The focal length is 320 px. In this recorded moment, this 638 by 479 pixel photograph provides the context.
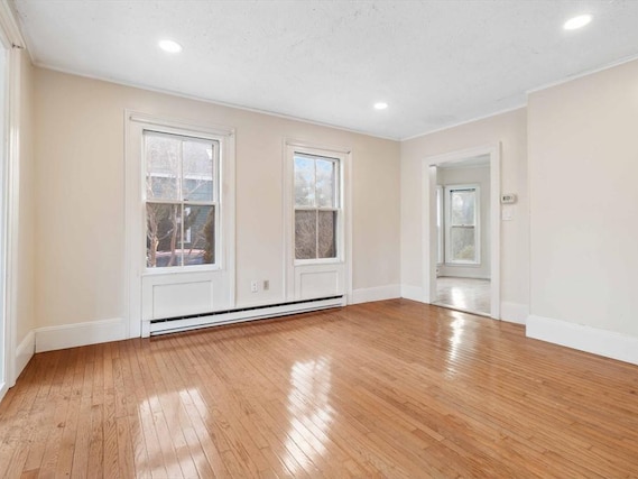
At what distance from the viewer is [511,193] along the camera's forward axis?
13.1 feet

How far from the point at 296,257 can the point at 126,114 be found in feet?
8.39

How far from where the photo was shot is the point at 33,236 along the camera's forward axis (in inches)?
111

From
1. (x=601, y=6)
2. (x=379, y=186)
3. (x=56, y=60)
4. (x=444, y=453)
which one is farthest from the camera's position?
(x=379, y=186)

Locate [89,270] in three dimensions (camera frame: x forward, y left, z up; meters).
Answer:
(3.09, 2.26, -0.31)

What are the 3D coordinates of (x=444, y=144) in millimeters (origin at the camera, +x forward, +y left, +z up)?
(4769, -1864, 1418)

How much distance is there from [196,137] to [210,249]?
51.8 inches

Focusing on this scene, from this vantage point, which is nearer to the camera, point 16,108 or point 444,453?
point 444,453

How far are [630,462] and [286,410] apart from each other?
69.9 inches

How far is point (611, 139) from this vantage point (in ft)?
9.59

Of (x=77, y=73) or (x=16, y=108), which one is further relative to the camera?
(x=77, y=73)

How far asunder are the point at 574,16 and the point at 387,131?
2.82 meters

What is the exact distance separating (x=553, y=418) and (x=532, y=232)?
2.14 metres

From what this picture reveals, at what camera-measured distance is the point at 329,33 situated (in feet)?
8.05

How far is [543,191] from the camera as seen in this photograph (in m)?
3.40

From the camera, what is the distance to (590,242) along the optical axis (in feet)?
10.0

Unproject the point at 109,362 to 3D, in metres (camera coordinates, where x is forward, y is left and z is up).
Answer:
(2.69, 1.79, -1.05)

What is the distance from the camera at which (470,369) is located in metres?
2.63

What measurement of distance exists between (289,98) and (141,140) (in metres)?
1.68

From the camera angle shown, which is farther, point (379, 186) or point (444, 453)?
point (379, 186)

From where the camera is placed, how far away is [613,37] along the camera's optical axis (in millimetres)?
2526

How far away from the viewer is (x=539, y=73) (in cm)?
311

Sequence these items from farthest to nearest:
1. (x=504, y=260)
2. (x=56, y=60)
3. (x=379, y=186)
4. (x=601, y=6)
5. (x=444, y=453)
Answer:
1. (x=379, y=186)
2. (x=504, y=260)
3. (x=56, y=60)
4. (x=601, y=6)
5. (x=444, y=453)
